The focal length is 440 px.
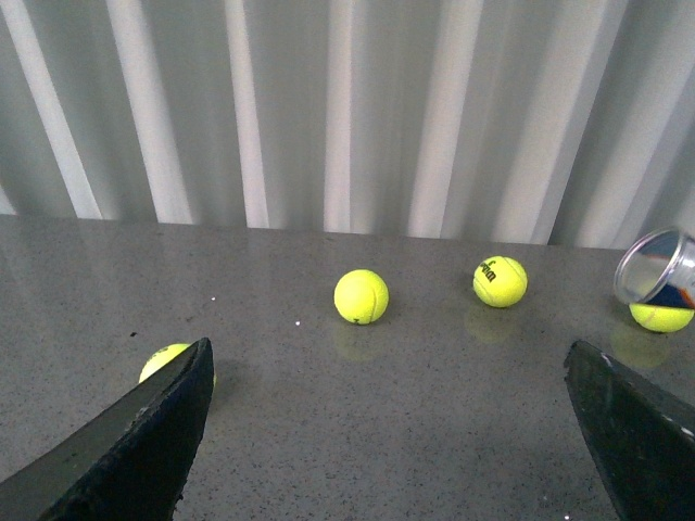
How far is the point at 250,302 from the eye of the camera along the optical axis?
57.0cm

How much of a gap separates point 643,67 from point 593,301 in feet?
1.117

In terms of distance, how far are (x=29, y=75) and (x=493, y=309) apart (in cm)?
73.8

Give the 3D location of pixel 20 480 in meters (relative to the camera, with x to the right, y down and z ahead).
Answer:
(-0.046, 0.030, 0.060)

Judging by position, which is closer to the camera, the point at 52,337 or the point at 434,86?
the point at 52,337

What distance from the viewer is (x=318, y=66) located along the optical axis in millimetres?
618

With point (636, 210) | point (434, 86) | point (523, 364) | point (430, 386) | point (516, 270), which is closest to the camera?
point (430, 386)

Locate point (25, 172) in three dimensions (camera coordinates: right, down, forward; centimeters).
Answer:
(-54.8, -16.2, 73.1)

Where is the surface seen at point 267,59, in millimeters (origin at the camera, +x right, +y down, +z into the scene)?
(-112, -293, 608)

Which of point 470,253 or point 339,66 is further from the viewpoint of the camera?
point 470,253

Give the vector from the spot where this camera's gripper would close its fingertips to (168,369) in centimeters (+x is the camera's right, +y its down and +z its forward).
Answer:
(-4.4, -0.1, -1.6)

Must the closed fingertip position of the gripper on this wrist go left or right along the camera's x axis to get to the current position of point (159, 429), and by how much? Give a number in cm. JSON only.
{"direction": "left", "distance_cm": 4.2}

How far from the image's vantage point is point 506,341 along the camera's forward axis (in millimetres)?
533

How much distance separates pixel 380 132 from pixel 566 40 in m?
0.282

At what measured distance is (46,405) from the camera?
0.413 metres

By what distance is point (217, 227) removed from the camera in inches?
29.53

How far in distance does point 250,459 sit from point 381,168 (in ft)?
1.579

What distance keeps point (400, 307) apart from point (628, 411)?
501mm

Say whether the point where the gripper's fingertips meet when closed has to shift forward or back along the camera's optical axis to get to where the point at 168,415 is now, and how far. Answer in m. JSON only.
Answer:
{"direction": "back", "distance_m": 0.023}

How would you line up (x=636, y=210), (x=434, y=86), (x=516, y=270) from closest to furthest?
(x=516, y=270)
(x=434, y=86)
(x=636, y=210)

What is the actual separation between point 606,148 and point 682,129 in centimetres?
10.0

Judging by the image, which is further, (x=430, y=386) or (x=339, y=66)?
(x=339, y=66)

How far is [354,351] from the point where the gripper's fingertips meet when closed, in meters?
0.407

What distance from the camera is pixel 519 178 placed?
70.4cm

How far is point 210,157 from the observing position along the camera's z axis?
715 millimetres

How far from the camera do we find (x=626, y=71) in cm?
62.1

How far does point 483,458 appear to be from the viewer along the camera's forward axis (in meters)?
0.388
